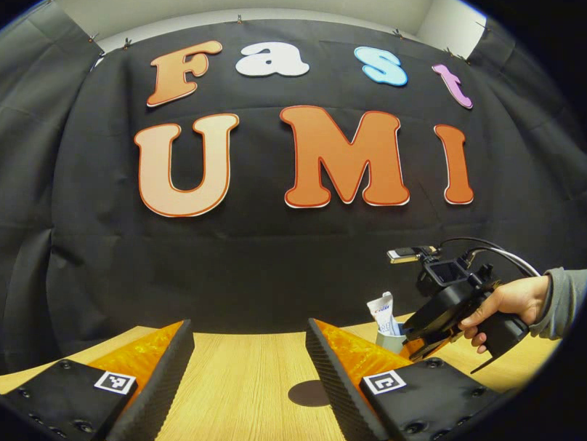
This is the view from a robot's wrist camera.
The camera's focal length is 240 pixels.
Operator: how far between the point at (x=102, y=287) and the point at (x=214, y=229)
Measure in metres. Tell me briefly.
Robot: The Euclidean distance from the point at (x=102, y=287) to the point at (x=214, y=229) measures 0.404 m.
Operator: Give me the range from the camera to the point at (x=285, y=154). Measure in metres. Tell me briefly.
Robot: Seen from the camera, the point at (x=285, y=154) lies at a depth of 0.605 m.
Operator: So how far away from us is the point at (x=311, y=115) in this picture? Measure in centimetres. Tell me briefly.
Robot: Looking through the camera, the point at (x=311, y=115) is about 60.9 cm away.
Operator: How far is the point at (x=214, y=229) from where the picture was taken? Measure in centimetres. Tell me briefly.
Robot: Measured from the camera, the point at (x=214, y=229) is 57.9 cm away.
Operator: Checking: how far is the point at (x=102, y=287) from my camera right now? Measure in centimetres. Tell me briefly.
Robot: The estimated depth of the point at (x=102, y=287) from the camera is 47.7 cm.
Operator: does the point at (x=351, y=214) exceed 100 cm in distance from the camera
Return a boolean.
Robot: false
